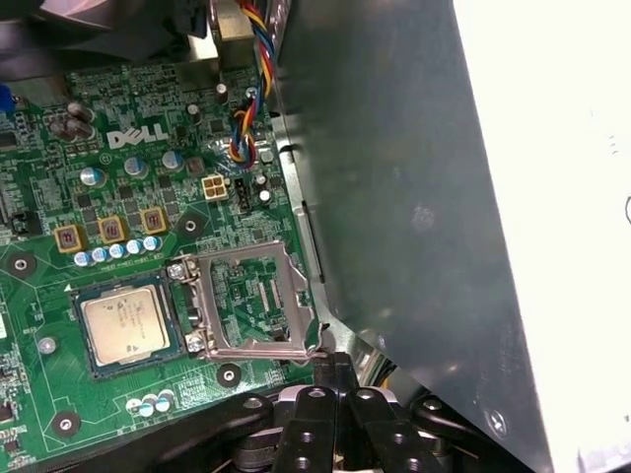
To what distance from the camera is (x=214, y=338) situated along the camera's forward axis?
189 millimetres

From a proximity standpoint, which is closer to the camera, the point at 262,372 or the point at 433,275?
the point at 433,275

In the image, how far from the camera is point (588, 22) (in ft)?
0.205

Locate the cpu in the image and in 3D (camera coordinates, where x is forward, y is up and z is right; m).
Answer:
(126, 324), at (0.177, -0.037, -0.085)

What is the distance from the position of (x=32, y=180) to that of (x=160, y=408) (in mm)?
121

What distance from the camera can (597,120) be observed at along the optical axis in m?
0.063

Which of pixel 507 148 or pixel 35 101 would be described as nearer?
pixel 507 148

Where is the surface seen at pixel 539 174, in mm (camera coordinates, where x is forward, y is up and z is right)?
(61, 11, 36)

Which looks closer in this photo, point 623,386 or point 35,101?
point 623,386

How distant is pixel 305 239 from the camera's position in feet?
0.666

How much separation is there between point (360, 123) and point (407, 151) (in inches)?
1.08

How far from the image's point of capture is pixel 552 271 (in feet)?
0.204

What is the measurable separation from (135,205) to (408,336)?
0.458 feet

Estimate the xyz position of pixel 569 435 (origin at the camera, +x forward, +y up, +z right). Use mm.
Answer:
(63, -31, 42)

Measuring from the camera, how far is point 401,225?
97 mm

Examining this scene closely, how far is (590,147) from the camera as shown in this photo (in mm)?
63

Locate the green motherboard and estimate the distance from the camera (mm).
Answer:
(118,196), 182 mm

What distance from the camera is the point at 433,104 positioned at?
0.233ft

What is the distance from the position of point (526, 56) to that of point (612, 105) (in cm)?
1.7
